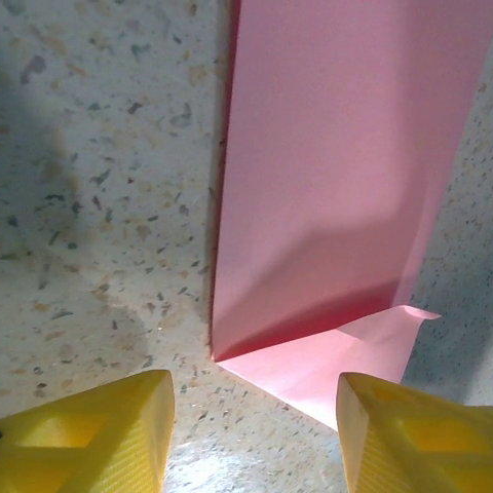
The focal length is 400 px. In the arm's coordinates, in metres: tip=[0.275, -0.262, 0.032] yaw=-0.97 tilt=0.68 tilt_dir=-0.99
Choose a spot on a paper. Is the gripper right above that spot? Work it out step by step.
Paper: pixel (351, 154)
Going straight down, the gripper lands at: (204, 343)
Error right in the image: about 0.052 m
Error up in the image: about 0.043 m
Image right, in the arm's axes = (cos(yaw), sin(yaw)) = (cos(-0.97), sin(-0.97)) = (0.565, -0.825)
Image up, in the arm's axes = (-sin(yaw), cos(yaw)) = (0.825, 0.565)
Move = error right * image right + error up * image up = 0.052 * (0.565, -0.825) + 0.043 * (0.825, 0.565) = (0.065, -0.019) m
New position = tip + move = (0.275, -0.262) + (0.065, -0.019) = (0.340, -0.281) m
Distance to move = sqrt(0.065^2 + (-0.019)^2) = 0.068 m
Lined up (within 0.02 m)? 0.068 >= 0.02, so no
